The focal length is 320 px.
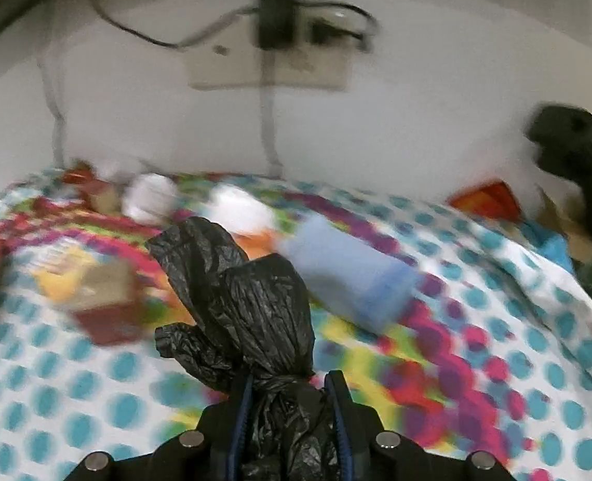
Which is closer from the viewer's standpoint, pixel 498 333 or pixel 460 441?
pixel 460 441

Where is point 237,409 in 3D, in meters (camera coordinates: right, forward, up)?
(-0.017, 0.082, -0.049)

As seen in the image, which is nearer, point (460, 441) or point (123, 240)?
point (460, 441)

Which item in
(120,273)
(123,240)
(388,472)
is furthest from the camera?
(123,240)

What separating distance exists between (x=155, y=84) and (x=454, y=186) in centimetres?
37.4

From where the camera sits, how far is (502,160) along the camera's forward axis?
0.297 meters

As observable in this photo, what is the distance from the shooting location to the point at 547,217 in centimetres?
29.6

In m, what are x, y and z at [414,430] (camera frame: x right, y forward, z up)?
(0.069, 0.148, -0.105)

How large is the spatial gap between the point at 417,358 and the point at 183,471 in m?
0.171

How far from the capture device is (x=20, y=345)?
0.183m

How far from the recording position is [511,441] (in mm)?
133

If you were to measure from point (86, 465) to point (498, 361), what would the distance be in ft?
0.782

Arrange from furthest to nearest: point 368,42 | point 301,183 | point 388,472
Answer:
point 301,183, point 368,42, point 388,472

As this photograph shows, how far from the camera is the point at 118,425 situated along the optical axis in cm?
14.5

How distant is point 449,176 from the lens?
32.8 centimetres

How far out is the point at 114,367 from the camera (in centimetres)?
17.8

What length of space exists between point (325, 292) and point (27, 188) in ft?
1.631

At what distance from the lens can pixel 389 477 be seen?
59 millimetres

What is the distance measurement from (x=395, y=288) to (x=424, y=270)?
79mm

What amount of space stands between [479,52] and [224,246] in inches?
12.09

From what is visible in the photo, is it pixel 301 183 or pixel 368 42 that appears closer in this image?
pixel 368 42

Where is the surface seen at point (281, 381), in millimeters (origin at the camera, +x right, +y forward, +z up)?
(-5, 100, -47)

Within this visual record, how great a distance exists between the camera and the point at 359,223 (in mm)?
308
